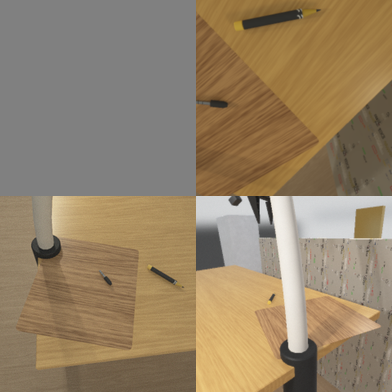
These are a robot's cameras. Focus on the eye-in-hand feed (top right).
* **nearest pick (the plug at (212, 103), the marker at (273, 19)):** the marker
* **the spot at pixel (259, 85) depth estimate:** 439 millimeters
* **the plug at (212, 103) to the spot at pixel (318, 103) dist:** 181 millimeters
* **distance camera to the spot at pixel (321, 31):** 398 millimeters
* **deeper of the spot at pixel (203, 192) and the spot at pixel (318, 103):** the spot at pixel (203, 192)
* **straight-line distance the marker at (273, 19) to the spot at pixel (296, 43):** 54 millimeters
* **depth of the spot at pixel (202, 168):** 533 millimeters
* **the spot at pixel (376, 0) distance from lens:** 380 millimeters
